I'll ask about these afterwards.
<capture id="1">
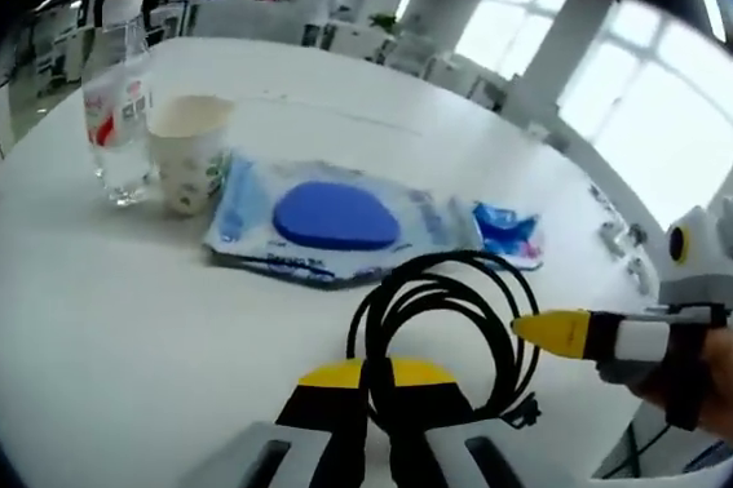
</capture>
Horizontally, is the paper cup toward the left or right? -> Left.
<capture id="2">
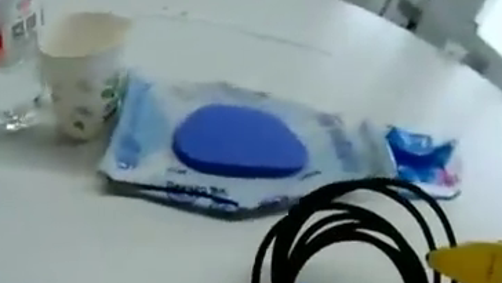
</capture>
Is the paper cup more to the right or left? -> Left.
